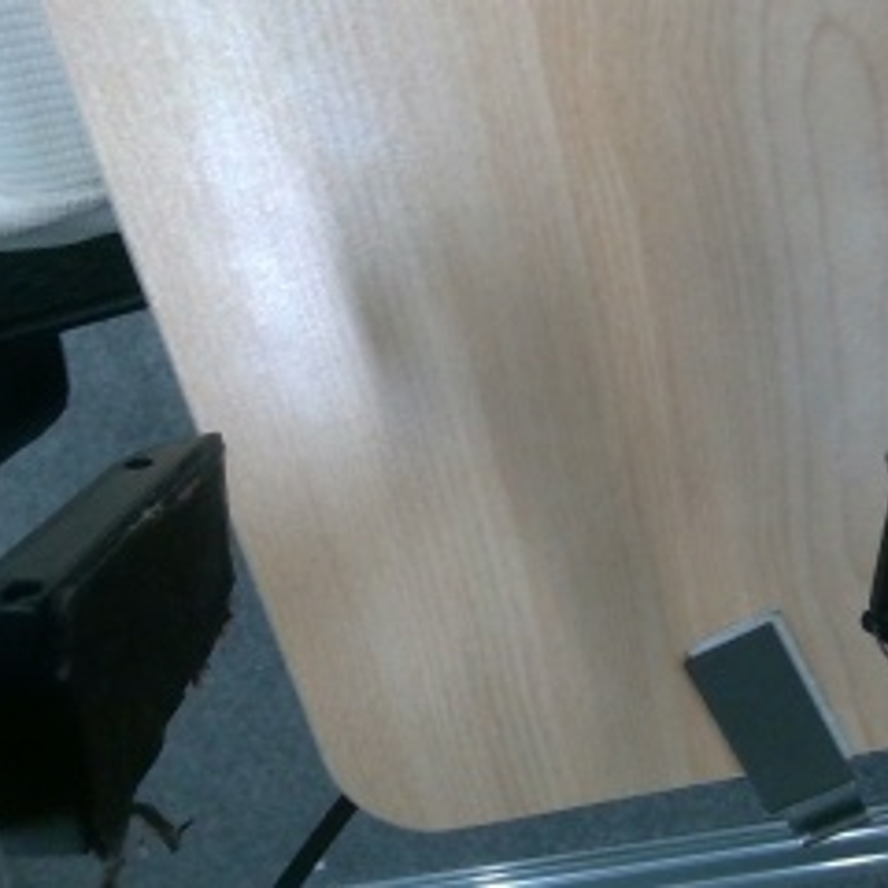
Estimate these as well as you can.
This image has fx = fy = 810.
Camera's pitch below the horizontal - 71 degrees
